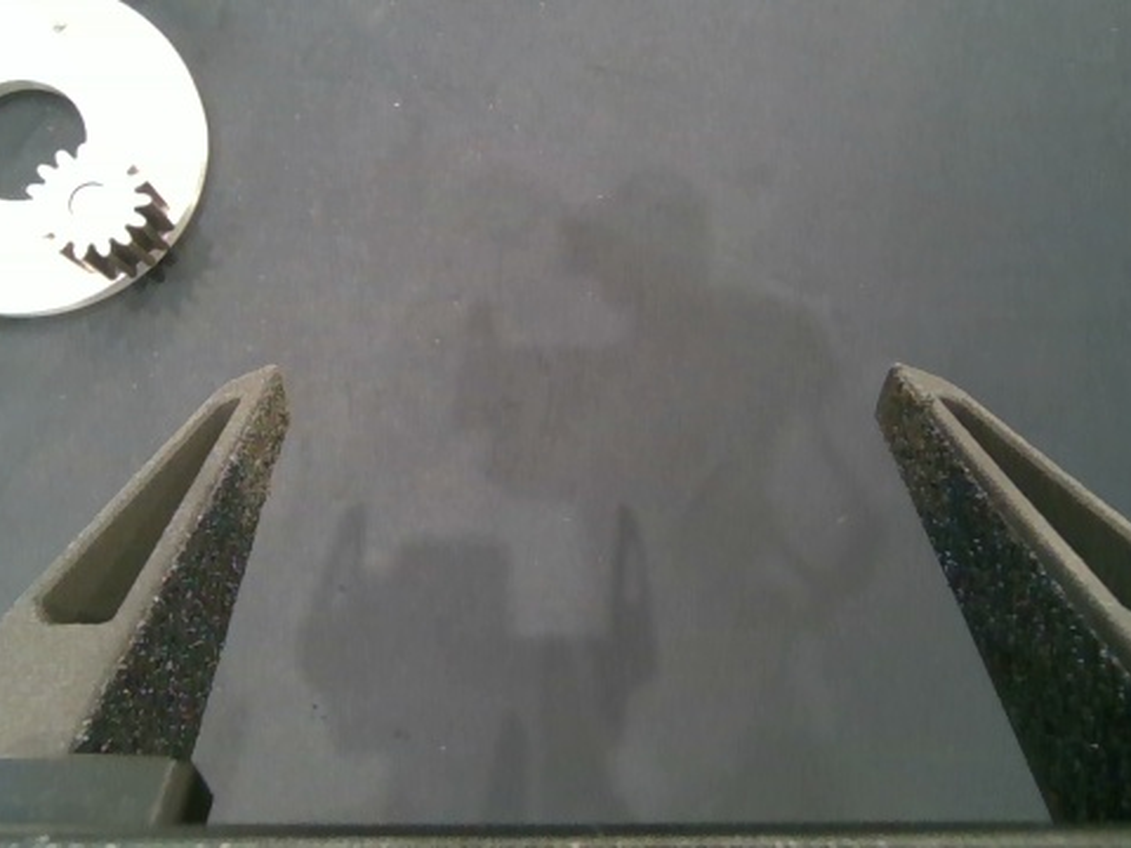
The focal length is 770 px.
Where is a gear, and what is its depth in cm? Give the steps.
Pixel: (102, 201)
Edges: (54, 166), (152, 264)
Size in pixels = √((152 - 54)² + (264 - 166)²) = 139 px
Physical size ≈ 5.1 cm
Distance from the camera = focal length · physical size / size in pixels = 770 · 5.1 / 139 = 28.3 cm
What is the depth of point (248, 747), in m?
0.277
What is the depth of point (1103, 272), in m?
0.330
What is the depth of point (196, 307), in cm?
29.8
